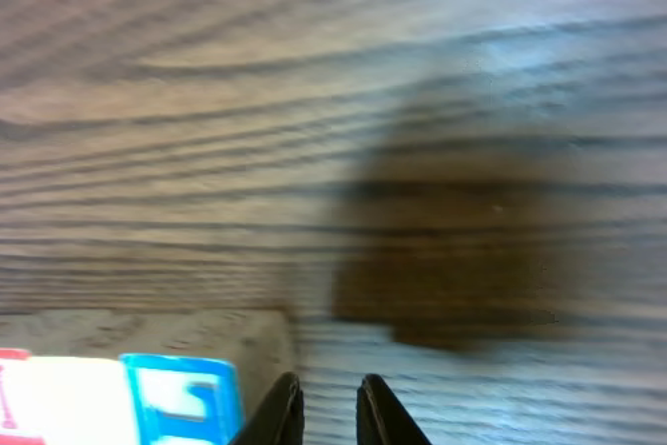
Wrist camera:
how far the blue block from gripper fingers
=> 3.1 centimeters
